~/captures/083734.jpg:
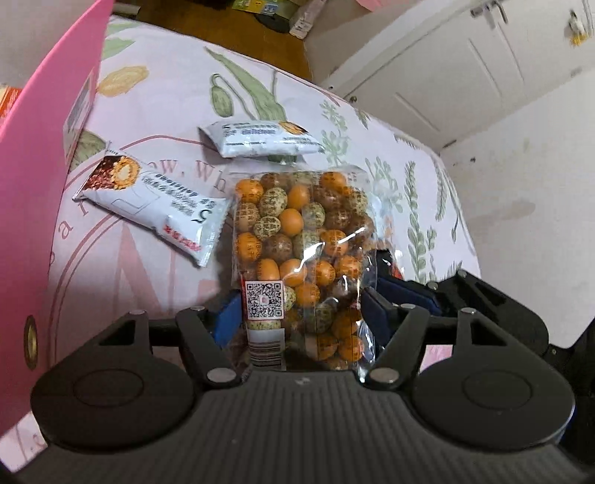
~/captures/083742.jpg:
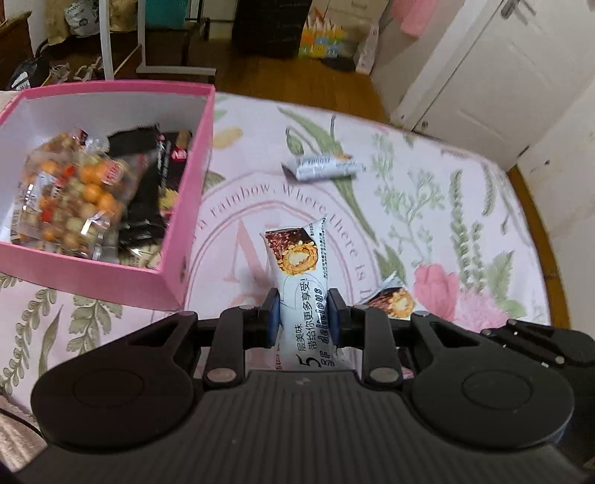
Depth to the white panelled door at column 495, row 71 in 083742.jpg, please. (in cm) 91 centimeters.
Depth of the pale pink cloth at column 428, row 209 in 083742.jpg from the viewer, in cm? 39 centimeters.
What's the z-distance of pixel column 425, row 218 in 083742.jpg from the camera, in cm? 38 centimeters.
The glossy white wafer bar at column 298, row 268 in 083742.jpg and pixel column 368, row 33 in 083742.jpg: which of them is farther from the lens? Pixel column 368, row 33 in 083742.jpg.
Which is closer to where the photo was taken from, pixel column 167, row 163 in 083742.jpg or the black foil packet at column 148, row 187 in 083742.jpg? The black foil packet at column 148, row 187 in 083742.jpg.
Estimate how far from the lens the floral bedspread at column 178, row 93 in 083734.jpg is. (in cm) 20 centimeters.
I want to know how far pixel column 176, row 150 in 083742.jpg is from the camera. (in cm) 27 centimeters.
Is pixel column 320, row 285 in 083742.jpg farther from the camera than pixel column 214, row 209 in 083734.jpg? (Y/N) N.
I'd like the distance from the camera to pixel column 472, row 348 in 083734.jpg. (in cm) 6 centimeters.
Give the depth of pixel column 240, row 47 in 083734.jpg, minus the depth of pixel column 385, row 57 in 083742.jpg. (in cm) -30 centimeters.
